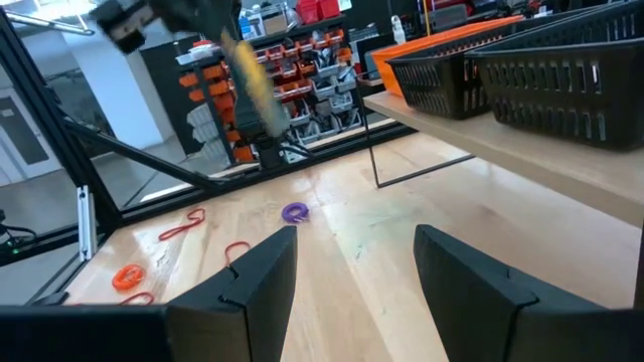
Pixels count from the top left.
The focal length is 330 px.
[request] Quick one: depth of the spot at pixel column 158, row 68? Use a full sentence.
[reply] The camera sees the spot at pixel column 158, row 68 at a depth of 12.8 feet.
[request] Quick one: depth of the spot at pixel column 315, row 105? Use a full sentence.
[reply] The camera sees the spot at pixel column 315, row 105 at a depth of 7.7 feet.
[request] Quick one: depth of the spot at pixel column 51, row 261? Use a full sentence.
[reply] The camera sees the spot at pixel column 51, row 261 at a depth of 2.0 feet.
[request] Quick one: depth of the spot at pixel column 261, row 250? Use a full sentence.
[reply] The camera sees the spot at pixel column 261, row 250 at a depth of 0.3 feet.
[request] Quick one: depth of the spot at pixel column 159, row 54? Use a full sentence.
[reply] The camera sees the spot at pixel column 159, row 54 at a depth of 12.7 feet.
